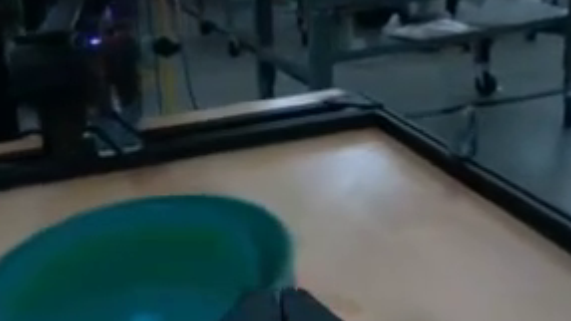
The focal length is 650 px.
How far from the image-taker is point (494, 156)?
8.769 ft

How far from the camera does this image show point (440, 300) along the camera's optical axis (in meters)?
0.45

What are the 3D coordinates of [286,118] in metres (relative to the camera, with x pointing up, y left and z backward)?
(0.051, 0.002, -0.827)

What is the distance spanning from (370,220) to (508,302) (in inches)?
6.06

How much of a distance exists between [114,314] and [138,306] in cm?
1.2

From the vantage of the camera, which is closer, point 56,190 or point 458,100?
point 56,190

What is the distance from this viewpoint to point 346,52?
8.479 ft

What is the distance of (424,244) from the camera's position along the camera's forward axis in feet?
1.71

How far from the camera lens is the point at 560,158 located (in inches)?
102.85

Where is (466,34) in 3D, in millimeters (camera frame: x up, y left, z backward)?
(518, -738, -2854)

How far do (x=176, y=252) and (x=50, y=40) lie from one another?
40.3 cm

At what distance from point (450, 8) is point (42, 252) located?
2.96 metres

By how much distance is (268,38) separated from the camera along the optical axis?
2958 millimetres

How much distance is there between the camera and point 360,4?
7.938ft

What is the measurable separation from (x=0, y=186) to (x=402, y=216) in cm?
43.5

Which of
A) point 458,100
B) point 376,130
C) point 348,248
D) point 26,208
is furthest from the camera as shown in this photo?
point 458,100

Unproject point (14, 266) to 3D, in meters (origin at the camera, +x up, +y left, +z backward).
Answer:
(-0.049, 0.126, -0.286)

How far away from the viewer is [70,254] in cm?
31.0

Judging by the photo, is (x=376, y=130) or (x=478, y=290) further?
(x=376, y=130)

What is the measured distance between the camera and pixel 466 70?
12.653ft

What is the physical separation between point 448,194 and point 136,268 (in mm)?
364

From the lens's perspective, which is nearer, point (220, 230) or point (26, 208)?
point (220, 230)

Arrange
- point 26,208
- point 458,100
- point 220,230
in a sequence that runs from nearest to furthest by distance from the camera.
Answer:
point 220,230, point 26,208, point 458,100
